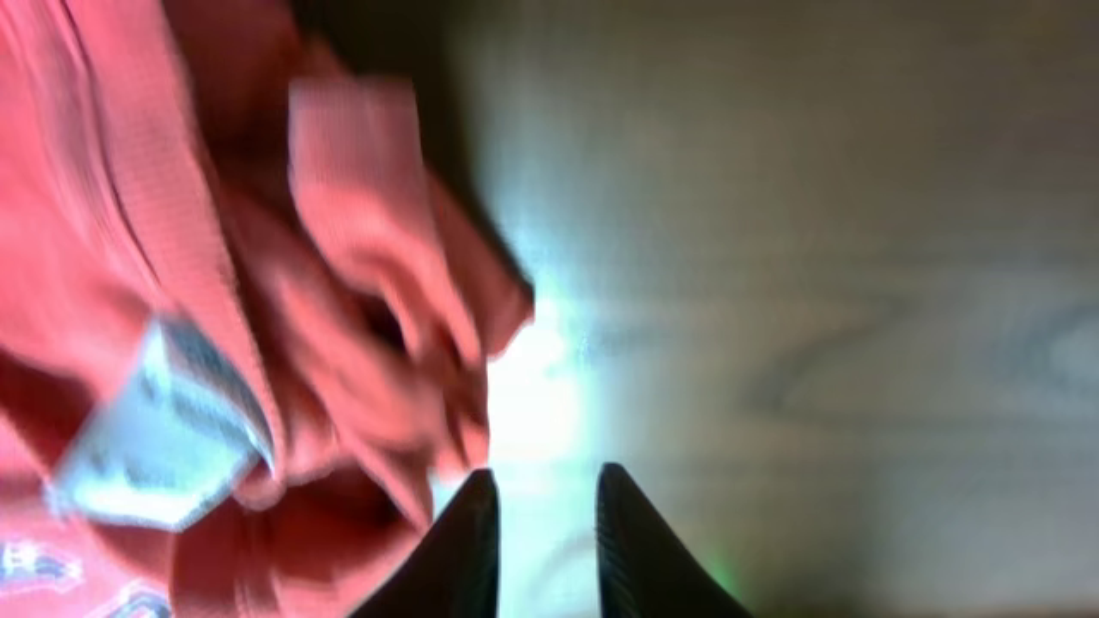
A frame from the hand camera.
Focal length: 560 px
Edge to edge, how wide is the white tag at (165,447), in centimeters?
The real-world width of the white tag at (165,447) is close to 3.2 centimeters.
